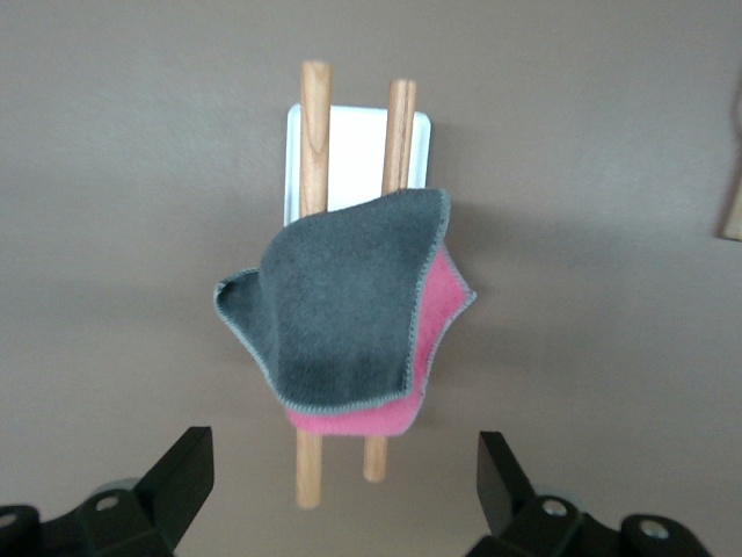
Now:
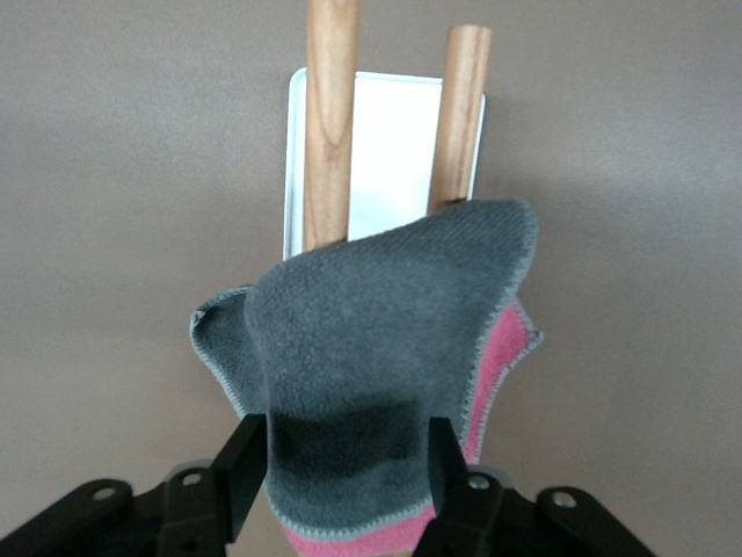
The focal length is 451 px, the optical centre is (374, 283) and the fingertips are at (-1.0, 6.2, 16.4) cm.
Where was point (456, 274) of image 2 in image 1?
[396, 234]
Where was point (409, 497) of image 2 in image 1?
[373, 391]
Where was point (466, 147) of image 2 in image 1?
[403, 155]
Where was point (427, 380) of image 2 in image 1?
[382, 307]
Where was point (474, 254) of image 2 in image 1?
[407, 221]
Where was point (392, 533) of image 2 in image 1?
[361, 417]
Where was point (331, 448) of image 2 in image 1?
[318, 347]
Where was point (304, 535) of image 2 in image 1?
[301, 412]
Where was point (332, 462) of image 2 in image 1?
[318, 356]
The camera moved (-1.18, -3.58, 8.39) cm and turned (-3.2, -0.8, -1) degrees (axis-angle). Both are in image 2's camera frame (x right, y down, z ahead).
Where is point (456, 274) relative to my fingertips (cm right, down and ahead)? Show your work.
In image 1: (396, 234)
Lens distortion: small
Corrected for the turn = (396, 234) rotated by (3.2, 0.8, 1) degrees = (404, 209)
Shift in y = 209 - 274 = -65 px
Pixels from centre = 209 - 283 = -74 px
Depth = (focal length * move down - pixels from centre * move ahead) / shift = (451 * (-3.58) - (-74) * 8.39) / (-65) = (-1614.58 - (-620.86)) / (-65) = -993.72 / (-65) = 15.3 cm
Right of the camera = (x - centre x) * depth / focal length = (456 - 374) * 15.3 / 451 = 2.8 cm
Down from the camera = (y - centre y) * depth / focal length = (274 - 283) * 15.3 / 451 = -0.3 cm
From the fingertips = (right, down, depth) - fingertips = (2.8, -0.3, 15.3) - (-1.0, 6.2, 16.4) = (3.8, -6.5, -1.1) cm
Would the fingertips close on that exact spot? no
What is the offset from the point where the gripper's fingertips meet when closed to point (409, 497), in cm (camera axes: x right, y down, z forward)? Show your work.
In image 1: (373, 391)
Lens distortion: small
Corrected for the turn = (373, 391) rotated by (3.2, 0.8, 1) degrees = (378, 365)
Shift in y = 365 - 497 = -132 px
Pixels from centre = 365 - 283 = 82 px
Depth = (focal length * move down - pixels from centre * move ahead) / shift = (451 * (-3.58) - 82 * 8.39) / (-132) = (-1614.58 - 687.98) / (-132) = -2302.56 / (-132) = 17.4 cm
Right of the camera = (x - centre x) * depth / focal length = (409 - 374) * 17.4 / 451 = 1.4 cm
Down from the camera = (y - centre y) * depth / focal length = (497 - 283) * 17.4 / 451 = 8.3 cm
From the fingertips = (right, down, depth) - fingertips = (1.4, 8.3, 17.4) - (-1.0, 6.2, 16.4) = (2.4, 2.1, 1.0) cm
Would the fingertips close on that exact spot? no
